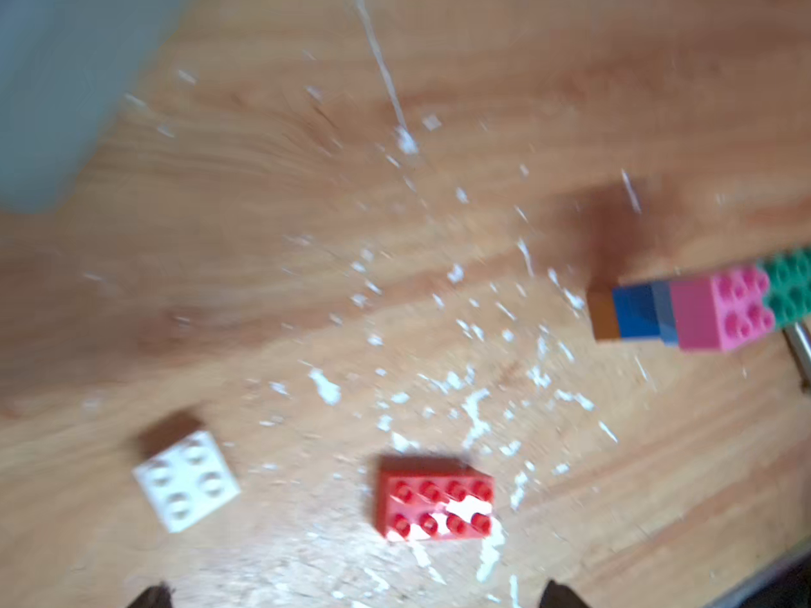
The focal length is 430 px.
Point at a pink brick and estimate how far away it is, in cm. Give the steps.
Position in the image: (723, 316)
Edges: (717, 272), (730, 349)
Size in pixels = √((730 - 717)² + (349 - 272)²) = 78 px
Real size ≈ 3.3 cm
Distance from the camera = focal length · real size / size in pixels = 430 · 3.3 / 78 = 18.2 cm
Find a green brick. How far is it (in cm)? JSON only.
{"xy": [804, 284], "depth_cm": 21.7}
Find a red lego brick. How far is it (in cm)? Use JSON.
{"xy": [427, 506], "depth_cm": 23.5}
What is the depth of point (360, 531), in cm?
24.0
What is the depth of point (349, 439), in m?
0.239
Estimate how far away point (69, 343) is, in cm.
19.6
